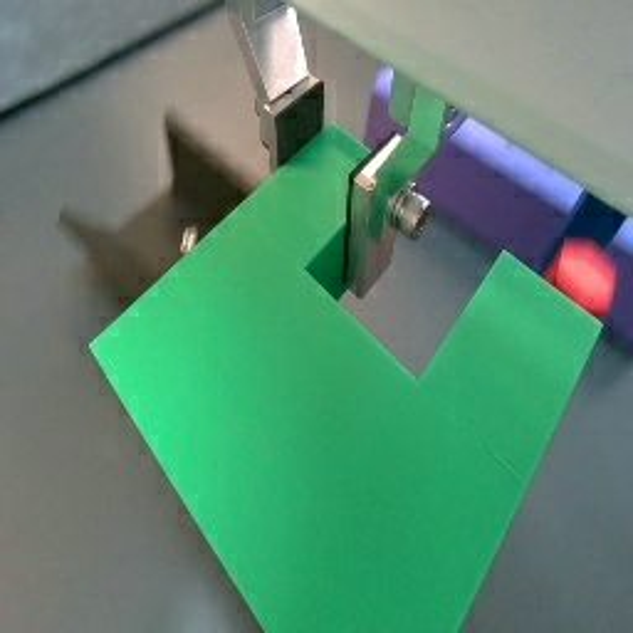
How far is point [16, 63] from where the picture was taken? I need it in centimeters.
about 31.1 centimeters
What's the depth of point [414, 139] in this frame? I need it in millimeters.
about 115 millimeters
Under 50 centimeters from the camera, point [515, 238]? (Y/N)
Y
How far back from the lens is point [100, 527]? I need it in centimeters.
about 18.4 centimeters
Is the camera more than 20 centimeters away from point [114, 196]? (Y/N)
Y
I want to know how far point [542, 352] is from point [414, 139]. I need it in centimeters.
about 5.8 centimeters
